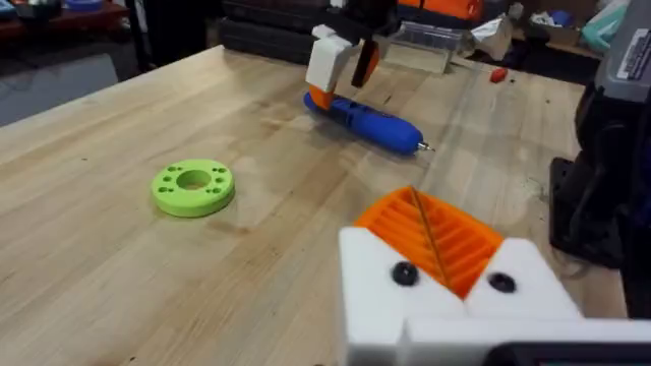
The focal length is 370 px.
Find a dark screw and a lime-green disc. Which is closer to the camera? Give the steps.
Dark screw: pixel (405, 270), depth ~ 13.4 cm
Lime-green disc: pixel (193, 186), depth ~ 44.1 cm
Compare the depths: 13.4 < 44.1
Answer: dark screw
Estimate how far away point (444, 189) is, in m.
0.479
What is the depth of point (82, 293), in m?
0.321
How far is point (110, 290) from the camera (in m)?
0.326
